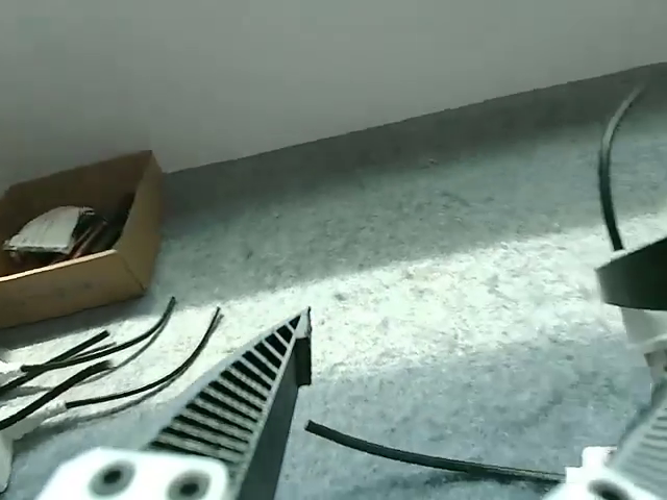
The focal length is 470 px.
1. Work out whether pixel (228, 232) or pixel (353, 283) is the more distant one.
Pixel (228, 232).
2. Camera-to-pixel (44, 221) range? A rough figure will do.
44 cm.
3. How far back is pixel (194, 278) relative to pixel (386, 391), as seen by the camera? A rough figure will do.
11 cm.
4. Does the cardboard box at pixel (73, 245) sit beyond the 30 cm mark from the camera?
Yes.
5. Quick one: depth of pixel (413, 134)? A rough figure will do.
47 cm.
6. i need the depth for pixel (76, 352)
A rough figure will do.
35 cm.
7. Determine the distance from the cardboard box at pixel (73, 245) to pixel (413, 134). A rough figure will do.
34 cm.
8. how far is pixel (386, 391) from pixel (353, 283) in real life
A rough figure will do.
9 cm.
